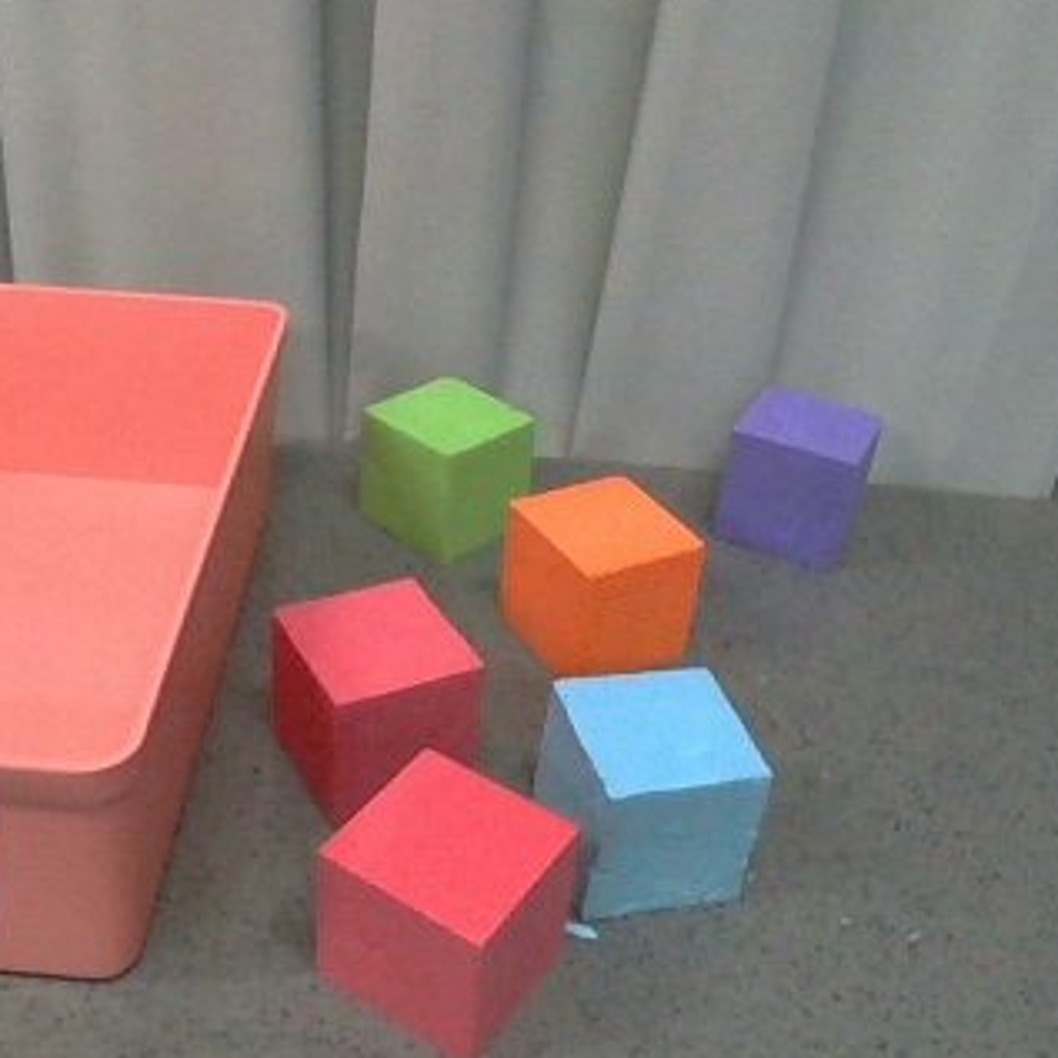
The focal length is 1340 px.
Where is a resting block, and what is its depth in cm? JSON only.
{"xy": [382, 679], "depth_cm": 47.1}
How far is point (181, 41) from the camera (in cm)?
63.9
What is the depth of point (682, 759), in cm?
44.3
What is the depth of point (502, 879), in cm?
39.7
